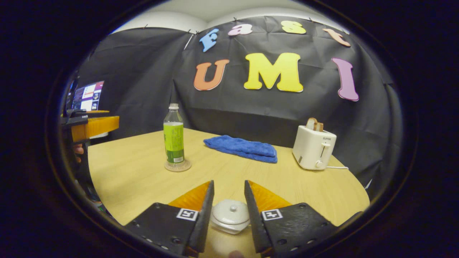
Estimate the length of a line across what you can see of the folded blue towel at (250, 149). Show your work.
Actual size ≈ 36.3 cm
Opposite edges: (203, 140), (277, 155)
Size in the image = sqrt((277 - 203)^2 + (155 - 140)^2) = 76 px
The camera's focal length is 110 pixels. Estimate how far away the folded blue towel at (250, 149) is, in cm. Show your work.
Depth = focal length * actual size / size in the image = 110 * 36.3 / 76 = 52.5 cm
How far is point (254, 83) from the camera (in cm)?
64.3
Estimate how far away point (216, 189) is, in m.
0.254
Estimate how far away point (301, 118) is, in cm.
54.1
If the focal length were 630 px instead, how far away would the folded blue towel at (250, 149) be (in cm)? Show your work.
Depth = focal length * actual size / size in the image = 630 * 36.3 / 76 = 300.9 cm
